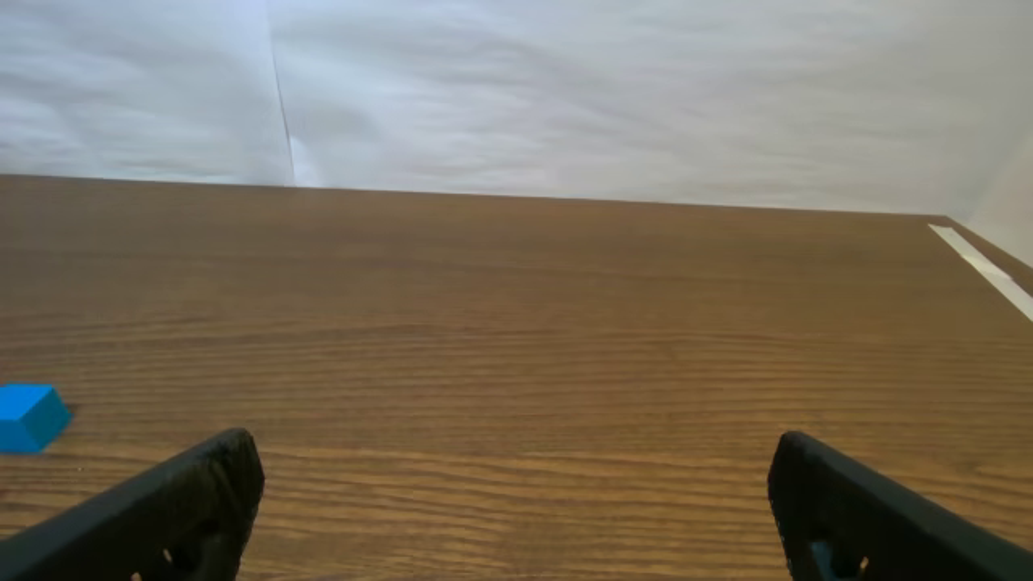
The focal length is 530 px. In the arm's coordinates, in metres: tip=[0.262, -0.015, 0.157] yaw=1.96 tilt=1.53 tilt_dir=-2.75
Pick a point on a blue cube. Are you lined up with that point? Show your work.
Blue cube: pixel (29, 415)
Spot straight below the gripper: below the picture
Gap right in the picture ≈ -0.261 m
Gap up in the picture ≈ 0.137 m
Picture right, in the arm's axes = (cos(yaw), sin(yaw)) = (cos(1.96), sin(1.96)) = (-0.379, 0.925)
Picture up, in the arm's axes = (-sin(yaw), cos(yaw)) = (-0.925, -0.379)
Move = gap right × picture right + gap up × picture up = -0.261 × (-0.379, 0.925) + 0.137 × (-0.925, -0.379) = (-0.028, -0.293) m
Goal = tip + move = (0.262, -0.015) + (-0.028, -0.293) = (0.234, -0.308) m
Distance to move = √((-0.028)² + (-0.293)²) = 0.294 m
Lined up (within 0.02 m)? 0.294 ≥ 0.02, so no
